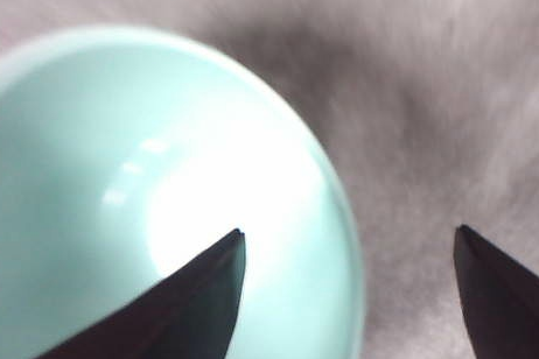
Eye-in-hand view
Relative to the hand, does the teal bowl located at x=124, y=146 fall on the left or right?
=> left
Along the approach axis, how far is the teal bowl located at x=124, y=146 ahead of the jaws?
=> 5 cm
